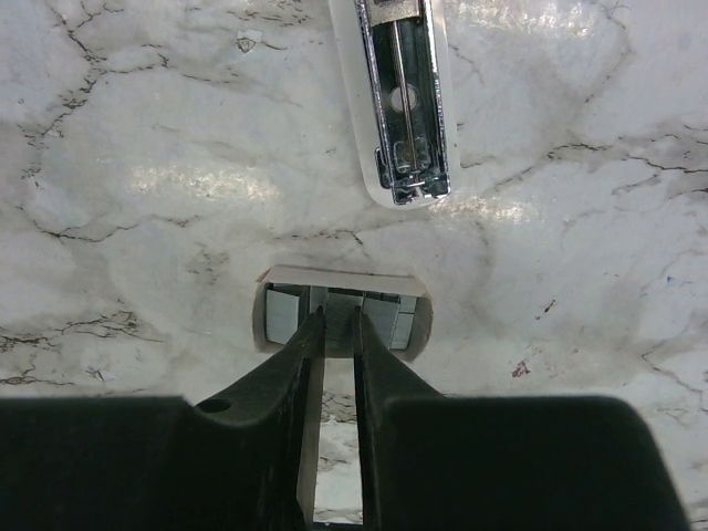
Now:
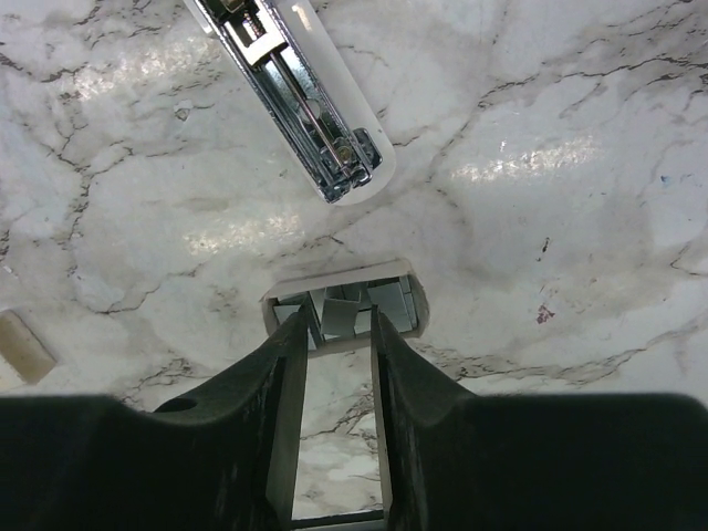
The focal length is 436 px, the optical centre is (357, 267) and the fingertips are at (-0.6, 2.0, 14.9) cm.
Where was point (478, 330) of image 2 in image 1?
[456, 368]
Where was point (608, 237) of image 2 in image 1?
[604, 315]
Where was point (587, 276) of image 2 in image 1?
[572, 345]
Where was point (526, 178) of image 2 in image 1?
[559, 239]
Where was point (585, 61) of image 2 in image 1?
[654, 150]
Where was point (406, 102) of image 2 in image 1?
[484, 125]
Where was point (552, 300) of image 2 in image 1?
[533, 358]
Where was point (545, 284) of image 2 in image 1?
[534, 342]
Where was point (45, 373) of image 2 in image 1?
out of view
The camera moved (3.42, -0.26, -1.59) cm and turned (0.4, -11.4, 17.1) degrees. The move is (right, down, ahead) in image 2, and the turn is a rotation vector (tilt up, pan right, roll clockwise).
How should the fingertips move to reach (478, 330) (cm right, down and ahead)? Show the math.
Same point in image 1: (456, 368)
Lens distortion: small
Without the rotation = (456, 368) rotated by (-0.4, 11.4, -17.1) degrees = (581, 329)
Disparity in x = 581 − 478 = 103 px
Pixels from centre = 581 − 357 = 224 px
Depth = (focal length × move right − pixels from centre × move ahead) / disparity = (436 × 3.42 − 224 × (-1.59)) / 103 = (1491.12 − (-356.16)) / 103 = 1847.28 / 103 = 17.9 cm
Right of the camera = (x − centre x) × depth / focal length = (478 − 357) × 17.9 / 436 = 5.0 cm
Down from the camera = (y − centre y) × depth / focal length = (330 − 267) × 17.9 / 436 = 2.6 cm
Offset = (right, down, depth) − fingertips = (5.0, 2.6, 17.9) − (-0.6, 2.0, 14.9) = (5.6, 0.6, 3.0) cm
Between the fingers? no
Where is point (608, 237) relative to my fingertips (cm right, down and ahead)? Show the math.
Same point in image 1: (604, 315)
Lens distortion: small
Without the rotation = (604, 315) rotated by (-0.4, 11.4, -17.1) degrees = (738, 225)
Disparity in x = 738 − 608 = 130 px
Pixels from centre = 738 − 357 = 381 px
Depth = (focal length × move right − pixels from centre × move ahead) / disparity = (436 × 3.42 − 381 × (-1.59)) / 130 = (1491.12 − (-605.79)) / 130 = 2096.91 / 130 = 16.1 cm
Right of the camera ≈ 9.4 cm
Down from the camera ≈ -1.1 cm
Offset = (right, down, depth) − fingertips = (9.4, -1.1, 16.1) − (-0.6, 2.0, 14.9) = (10.0, -3.1, 1.2) cm
Between the fingers? no
